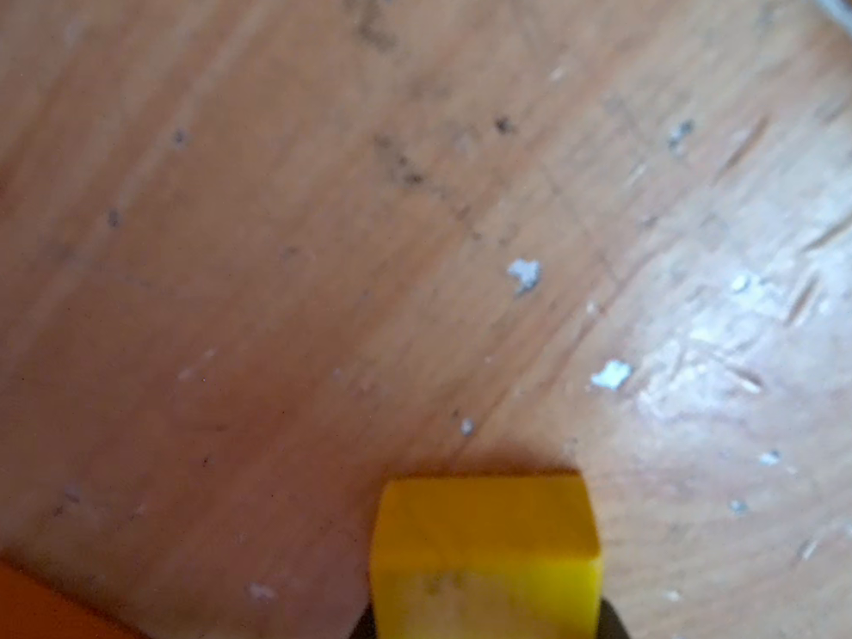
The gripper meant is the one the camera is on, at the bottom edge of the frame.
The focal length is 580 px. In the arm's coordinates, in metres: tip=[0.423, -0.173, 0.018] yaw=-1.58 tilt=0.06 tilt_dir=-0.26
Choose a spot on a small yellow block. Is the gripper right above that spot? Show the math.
Small yellow block: pixel (487, 572)
Spot straight below the gripper: (488, 629)
Gap right in the image: about 0.000 m
Gap up in the image: about 0.027 m
Image right, in the arm's axes = (cos(yaw), sin(yaw)) = (cos(-1.58), sin(-1.58)) = (-0.009, -1.000)
Image up, in the arm's axes = (-sin(yaw), cos(yaw)) = (1.000, -0.009)
Move = gap right * image right + gap up * image up = 0.000 * (-0.009, -1.000) + 0.027 * (1.000, -0.009) = (0.027, 0.000) m
Goal = tip + move = (0.423, -0.173) + (0.027, 0.000) = (0.450, -0.173) m
Distance to move = sqrt(0.027^2 + 0.000^2) = 0.027 m
Lined up (within 0.02 m)? 0.027 >= 0.02, so no
